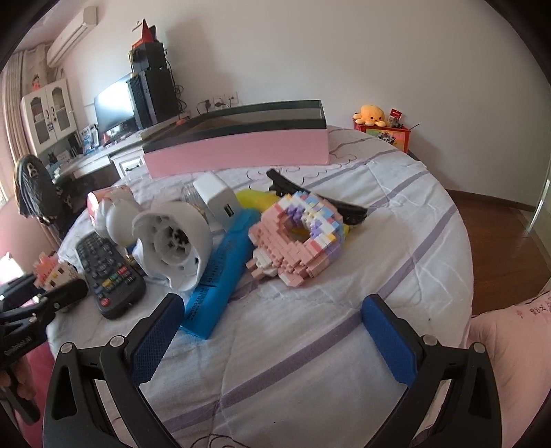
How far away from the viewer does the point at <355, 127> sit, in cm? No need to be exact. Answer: Roughly 108cm from the viewpoint.
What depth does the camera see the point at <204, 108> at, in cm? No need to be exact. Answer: Roughly 123cm.
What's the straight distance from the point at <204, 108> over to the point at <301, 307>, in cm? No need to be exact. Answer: Looks like 152cm.
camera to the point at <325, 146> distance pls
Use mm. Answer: I'd say 234mm.
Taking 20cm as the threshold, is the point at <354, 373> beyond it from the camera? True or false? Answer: False.
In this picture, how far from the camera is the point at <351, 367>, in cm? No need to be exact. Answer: The point at <351, 367> sits about 8cm away.
